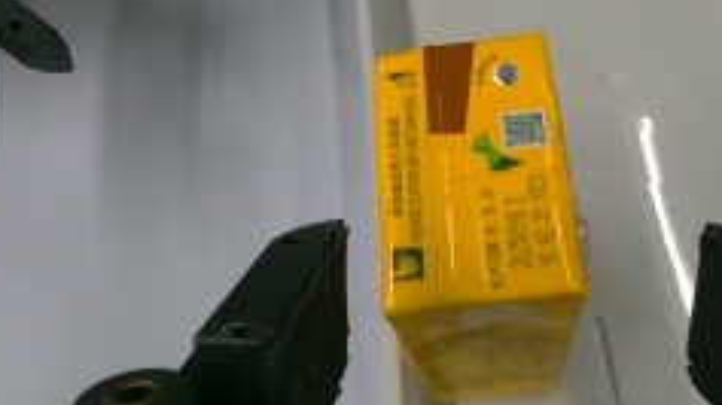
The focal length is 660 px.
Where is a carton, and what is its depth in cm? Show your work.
Pixel: (476, 214)
Opposite edges: (379, 230), (573, 208)
Span in the image = √((573 - 379)² + (230 - 208)²) = 195 px
Real span ≈ 3.9 cm
Distance from the camera = focal length × real span / span in the image = 660 × 3.9 / 195 = 13.2 cm
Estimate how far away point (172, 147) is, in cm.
27.1
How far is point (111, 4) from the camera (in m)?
0.30
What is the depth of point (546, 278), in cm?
12.7
